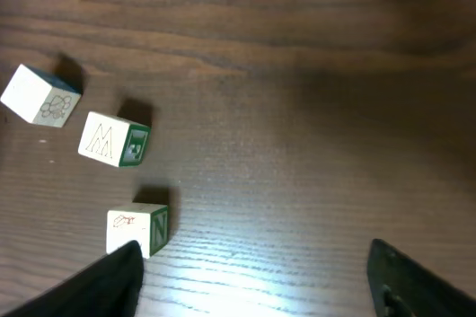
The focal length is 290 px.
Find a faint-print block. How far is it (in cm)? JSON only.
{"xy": [42, 94], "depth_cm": 19.5}
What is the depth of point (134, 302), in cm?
8.8
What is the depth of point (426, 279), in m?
0.070
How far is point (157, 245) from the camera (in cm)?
19.8
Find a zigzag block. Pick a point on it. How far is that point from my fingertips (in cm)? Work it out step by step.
Where the fingertips would meet: at (250, 267), depth ≈ 9.5 cm
Zigzag block: at (113, 142), depth ≈ 18.8 cm
Ahead = object depth − fingertip depth = 18.8 − 9.5 = 9.3 cm
Right of the fingertips ≈ -8.8 cm
Down from the fingertips ≈ -4.7 cm
Total distance = √(ahead² + right² + down²) = √(9.3² + (-8.8)² + (-4.7)²) = 13.6 cm
